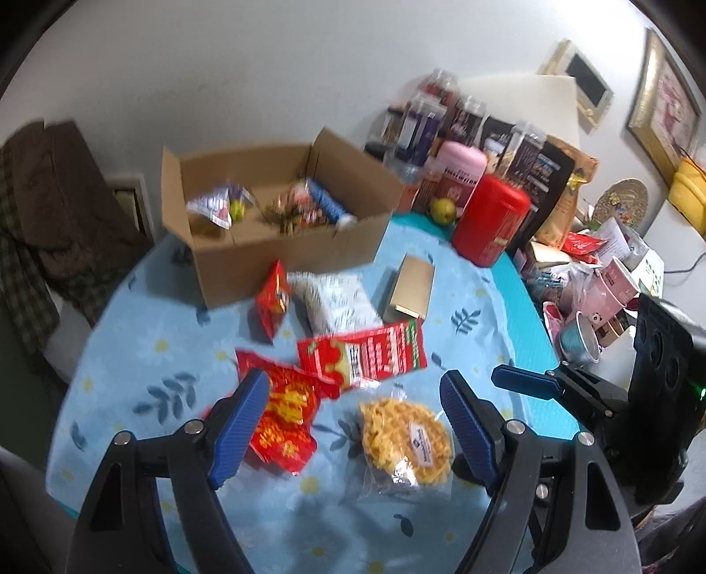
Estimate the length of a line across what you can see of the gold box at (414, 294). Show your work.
Real span ≈ 4.5 cm
Edge pixels: (393, 287), (429, 299)
Span in the image = √((429 − 393)² + (299 − 287)²) = 38 px
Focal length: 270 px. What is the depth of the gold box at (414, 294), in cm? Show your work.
Depth = focal length × real span ÷ span in the image = 270 × 4.5 ÷ 38 = 32.0 cm
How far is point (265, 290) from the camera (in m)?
0.249
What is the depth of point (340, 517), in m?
0.162
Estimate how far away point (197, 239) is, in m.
0.321
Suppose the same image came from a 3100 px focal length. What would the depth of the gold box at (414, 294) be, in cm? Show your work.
Depth = focal length × real span ÷ span in the image = 3100 × 4.5 ÷ 38 = 367.1 cm
